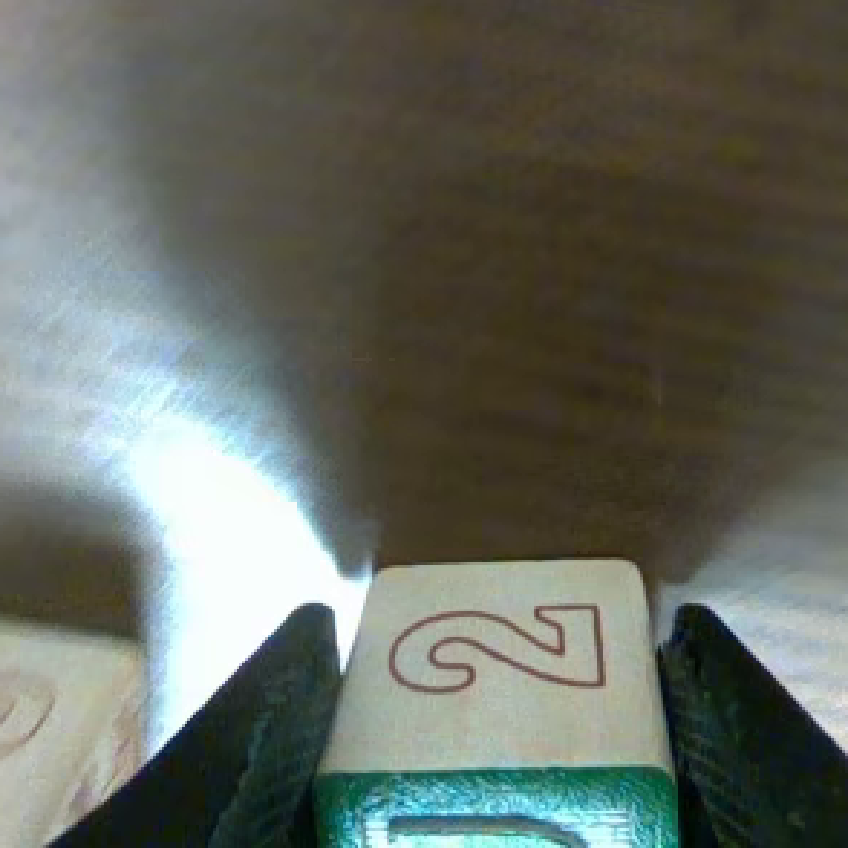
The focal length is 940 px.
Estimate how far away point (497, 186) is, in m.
0.089
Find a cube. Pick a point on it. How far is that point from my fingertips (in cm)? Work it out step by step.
Where the fingertips would meet: at (480, 662), depth ≈ 9.5 cm
Cube: at (497, 742), depth ≈ 7.6 cm
Forward = object depth − fingertip depth = 7.6 − 9.5 = -1.9 cm
Right of the fingertips ≈ 0.2 cm
Down from the fingertips ≈ 0.0 cm
Straight-line distance = √(forward² + right² + down²) = √((-1.9)² + 0.2² + 0.0²) = 1.9 cm
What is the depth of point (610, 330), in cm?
9.4
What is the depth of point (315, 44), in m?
0.085
